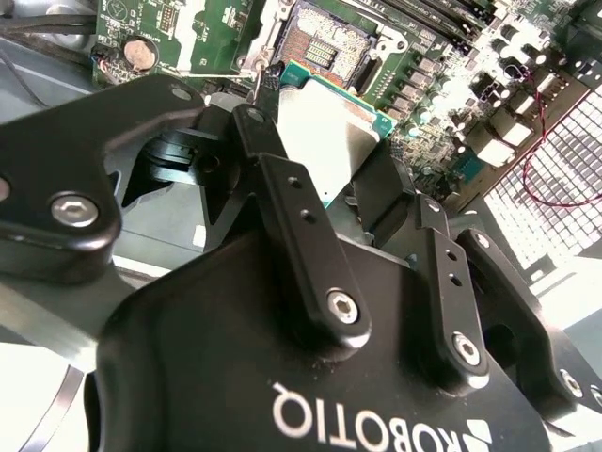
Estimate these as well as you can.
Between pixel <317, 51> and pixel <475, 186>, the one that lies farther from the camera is pixel <475, 186>.
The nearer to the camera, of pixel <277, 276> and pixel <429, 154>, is pixel <277, 276>.
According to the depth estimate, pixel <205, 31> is 9.0 inches from the camera.
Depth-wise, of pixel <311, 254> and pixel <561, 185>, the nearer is pixel <311, 254>.
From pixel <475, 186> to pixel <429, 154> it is 1.8 inches.
